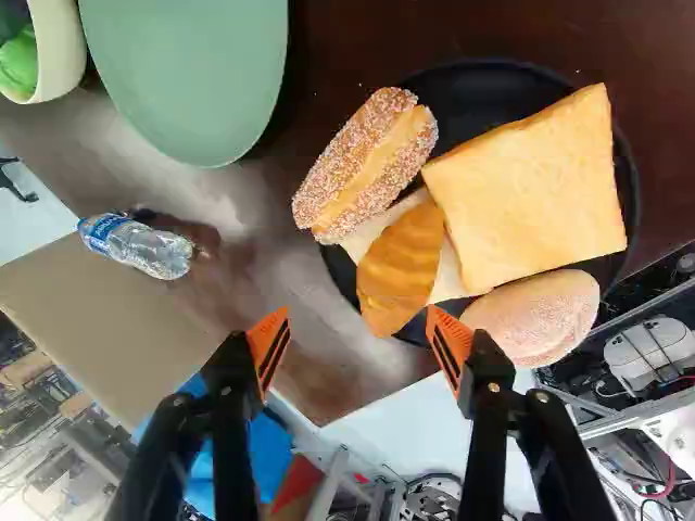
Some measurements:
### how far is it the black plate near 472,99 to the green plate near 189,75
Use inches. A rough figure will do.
~10 in

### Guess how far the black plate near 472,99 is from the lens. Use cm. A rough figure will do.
~18 cm

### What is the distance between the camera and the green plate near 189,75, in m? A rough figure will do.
~0.25 m

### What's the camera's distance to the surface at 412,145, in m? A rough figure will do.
~0.17 m

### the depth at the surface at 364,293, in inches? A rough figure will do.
~9 in

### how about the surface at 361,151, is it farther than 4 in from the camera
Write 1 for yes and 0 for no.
1

